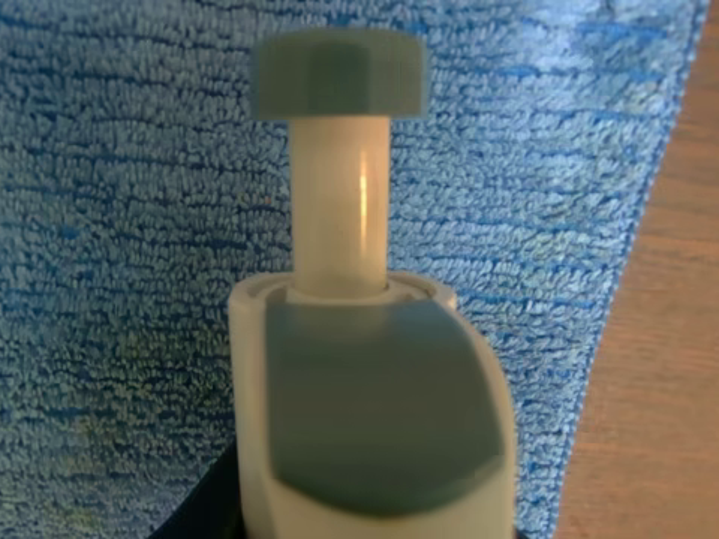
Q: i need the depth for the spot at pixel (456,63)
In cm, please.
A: It's about 9.1 centimetres away.
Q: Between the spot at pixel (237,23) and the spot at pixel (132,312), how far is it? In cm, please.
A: Approximately 5.8 centimetres.
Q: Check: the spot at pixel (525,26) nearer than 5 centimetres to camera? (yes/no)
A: no
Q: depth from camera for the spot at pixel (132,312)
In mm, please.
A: Depth: 93 millimetres.
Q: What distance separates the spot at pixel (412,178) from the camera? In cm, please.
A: The depth is 9.5 centimetres.
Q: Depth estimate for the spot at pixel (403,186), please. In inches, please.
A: 3.7 inches or so.
